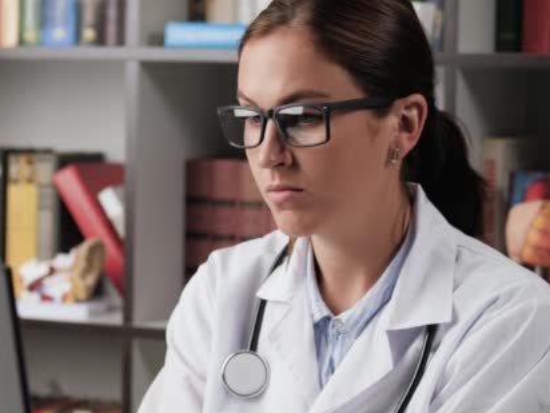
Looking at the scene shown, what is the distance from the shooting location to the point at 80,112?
2.88m

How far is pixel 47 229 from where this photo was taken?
2690 mm

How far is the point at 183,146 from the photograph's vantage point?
255 cm

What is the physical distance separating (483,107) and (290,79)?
1048 millimetres

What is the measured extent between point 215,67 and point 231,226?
1.17 feet

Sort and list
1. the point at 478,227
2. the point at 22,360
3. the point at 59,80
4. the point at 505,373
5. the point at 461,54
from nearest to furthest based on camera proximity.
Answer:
the point at 22,360
the point at 505,373
the point at 478,227
the point at 461,54
the point at 59,80

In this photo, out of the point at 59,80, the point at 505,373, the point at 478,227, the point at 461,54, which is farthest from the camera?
the point at 59,80

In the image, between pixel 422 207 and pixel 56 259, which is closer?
pixel 422 207

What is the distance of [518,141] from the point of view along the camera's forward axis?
2.47 metres

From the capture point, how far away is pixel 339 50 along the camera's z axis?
1.47 metres

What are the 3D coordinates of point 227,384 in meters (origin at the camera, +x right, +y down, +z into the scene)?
(-0.06, 0.22, 1.60)

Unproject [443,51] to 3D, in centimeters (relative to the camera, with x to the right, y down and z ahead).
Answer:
(29, -27, 228)

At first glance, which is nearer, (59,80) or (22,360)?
(22,360)

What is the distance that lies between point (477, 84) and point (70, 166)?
2.74 ft

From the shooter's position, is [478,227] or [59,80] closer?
[478,227]

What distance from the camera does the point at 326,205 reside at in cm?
148

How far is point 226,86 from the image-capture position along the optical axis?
2703mm

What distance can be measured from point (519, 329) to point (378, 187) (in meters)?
0.23

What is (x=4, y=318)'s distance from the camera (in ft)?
3.58

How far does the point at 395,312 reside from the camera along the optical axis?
153 centimetres

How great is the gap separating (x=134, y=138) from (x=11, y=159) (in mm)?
401

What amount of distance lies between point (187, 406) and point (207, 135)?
3.47ft

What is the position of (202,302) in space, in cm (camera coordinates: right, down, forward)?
(-9, 13, 170)
